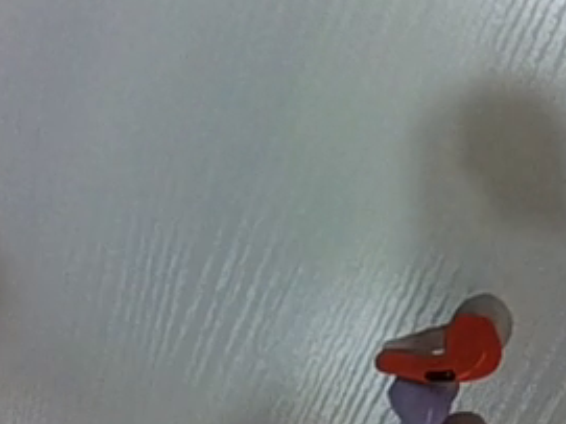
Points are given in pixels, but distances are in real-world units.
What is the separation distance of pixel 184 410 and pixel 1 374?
0.246ft

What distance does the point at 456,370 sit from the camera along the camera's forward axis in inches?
6.41

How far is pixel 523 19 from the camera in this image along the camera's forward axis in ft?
0.500

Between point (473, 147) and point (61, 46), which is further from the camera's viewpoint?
point (61, 46)

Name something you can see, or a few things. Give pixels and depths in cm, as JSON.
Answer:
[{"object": "loose lavender bud", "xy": [414, 418], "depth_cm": 17.1}]

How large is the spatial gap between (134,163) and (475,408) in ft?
0.370

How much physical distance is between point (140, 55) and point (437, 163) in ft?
0.279

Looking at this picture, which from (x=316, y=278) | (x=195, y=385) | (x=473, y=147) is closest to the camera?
(x=473, y=147)

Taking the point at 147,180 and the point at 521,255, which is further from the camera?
the point at 147,180

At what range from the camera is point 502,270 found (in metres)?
0.166

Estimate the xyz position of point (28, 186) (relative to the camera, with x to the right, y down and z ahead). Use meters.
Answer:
(-0.079, -0.007, 0.213)

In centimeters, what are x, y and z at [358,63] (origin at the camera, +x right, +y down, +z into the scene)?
(1.8, -3.6, 16.9)

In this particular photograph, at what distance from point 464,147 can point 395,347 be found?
54mm

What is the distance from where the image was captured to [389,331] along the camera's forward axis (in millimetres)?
179

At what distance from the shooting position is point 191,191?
192mm

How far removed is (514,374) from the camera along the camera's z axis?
0.557 ft

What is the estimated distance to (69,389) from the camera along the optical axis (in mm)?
224

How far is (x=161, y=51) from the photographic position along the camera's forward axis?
18.7 centimetres
